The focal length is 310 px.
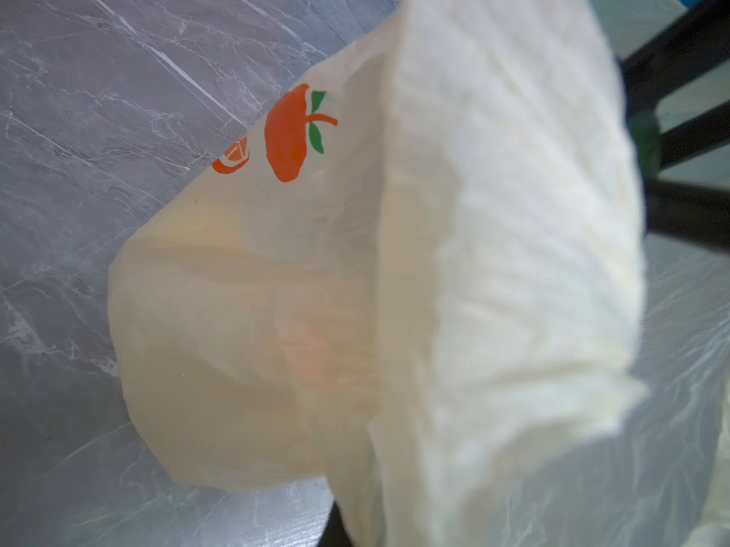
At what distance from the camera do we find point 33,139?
24.2 centimetres

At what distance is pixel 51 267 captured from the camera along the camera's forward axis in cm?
22.1

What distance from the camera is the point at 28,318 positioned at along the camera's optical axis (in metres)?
0.209

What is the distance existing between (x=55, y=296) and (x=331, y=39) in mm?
353

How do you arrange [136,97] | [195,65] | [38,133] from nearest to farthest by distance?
[38,133] → [136,97] → [195,65]

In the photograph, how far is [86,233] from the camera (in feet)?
0.762

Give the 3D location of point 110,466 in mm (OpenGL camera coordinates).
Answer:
(-159, -113, -199)

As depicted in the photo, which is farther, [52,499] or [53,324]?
[53,324]

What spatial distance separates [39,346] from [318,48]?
0.357 m

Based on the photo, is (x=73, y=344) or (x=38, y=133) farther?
(x=38, y=133)

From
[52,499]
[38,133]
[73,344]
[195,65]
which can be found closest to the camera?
[52,499]

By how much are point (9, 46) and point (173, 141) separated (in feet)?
0.471

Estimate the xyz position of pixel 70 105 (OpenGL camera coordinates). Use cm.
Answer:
(-24.2, 12.9, -25.7)

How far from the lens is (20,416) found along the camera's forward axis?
0.195 metres

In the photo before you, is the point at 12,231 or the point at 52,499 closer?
the point at 52,499

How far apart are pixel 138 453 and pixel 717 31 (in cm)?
29.5

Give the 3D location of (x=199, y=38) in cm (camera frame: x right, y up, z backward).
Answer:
(-16.7, 22.2, -31.0)

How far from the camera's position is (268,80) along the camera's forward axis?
12.51 inches

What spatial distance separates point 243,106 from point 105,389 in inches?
9.75

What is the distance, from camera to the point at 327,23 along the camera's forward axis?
36.7cm

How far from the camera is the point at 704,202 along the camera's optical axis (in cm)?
4.7

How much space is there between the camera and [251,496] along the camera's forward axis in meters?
0.212

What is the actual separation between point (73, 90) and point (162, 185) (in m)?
0.108
